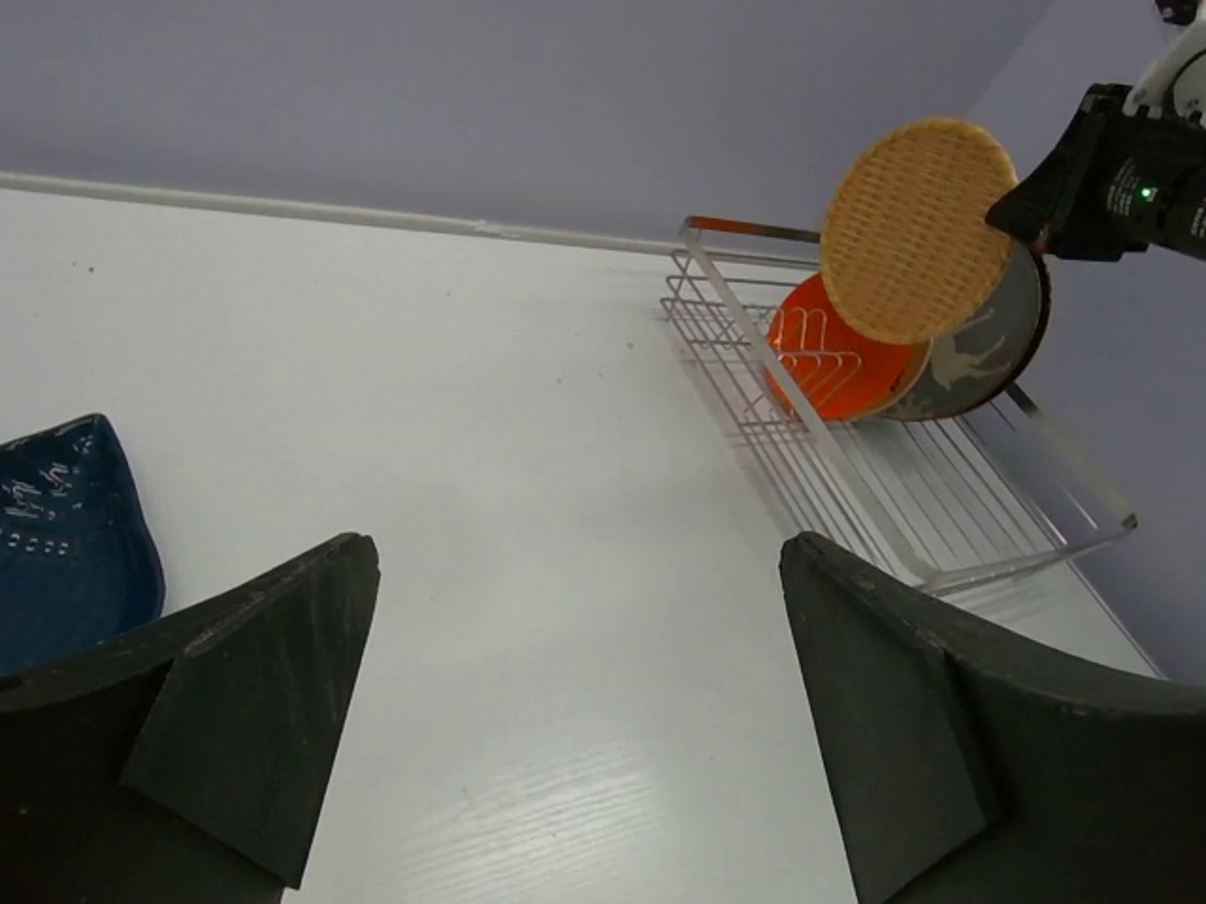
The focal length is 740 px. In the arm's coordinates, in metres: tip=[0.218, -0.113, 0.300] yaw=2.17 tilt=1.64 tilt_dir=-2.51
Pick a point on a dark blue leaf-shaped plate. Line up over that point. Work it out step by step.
Dark blue leaf-shaped plate: at (81, 573)
Spot straight below the gripper: (376, 893)
Gap right in the image ≈ -0.179 m
Gap up in the image ≈ 0.126 m
Image right, in the arm's axes = (cos(yaw), sin(yaw)) = (cos(2.17), sin(2.17)) = (-0.564, 0.826)
Image up, in the arm's axes = (-sin(yaw), cos(yaw)) = (-0.826, -0.564)
Move = gap right * image right + gap up * image up = -0.179 * (-0.564, 0.826) + 0.126 * (-0.826, -0.564) = (-0.003, -0.219) m
Target = tip + move = (0.218, -0.113) + (-0.003, -0.219) = (0.215, -0.332) m
Length of the move = sqrt((-0.003)^2 + (-0.219)^2) = 0.219 m
Lined up to begin with (within 0.02 m)? 0.219 >= 0.02, so no
